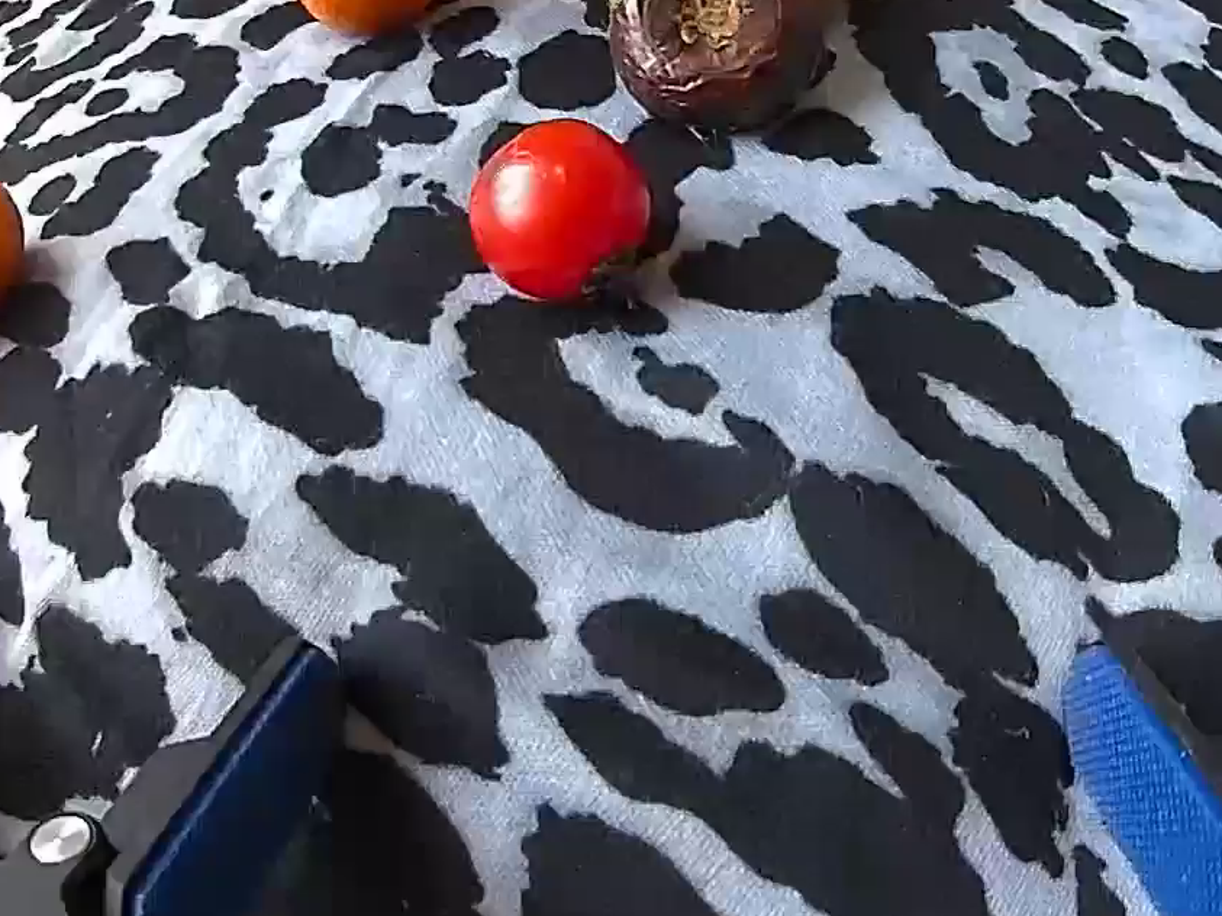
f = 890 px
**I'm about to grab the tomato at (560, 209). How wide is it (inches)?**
1.1 inches

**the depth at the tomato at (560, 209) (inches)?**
5.2 inches

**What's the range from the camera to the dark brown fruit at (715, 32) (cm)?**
15.5 centimeters

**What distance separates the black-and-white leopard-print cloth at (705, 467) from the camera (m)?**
0.126 meters

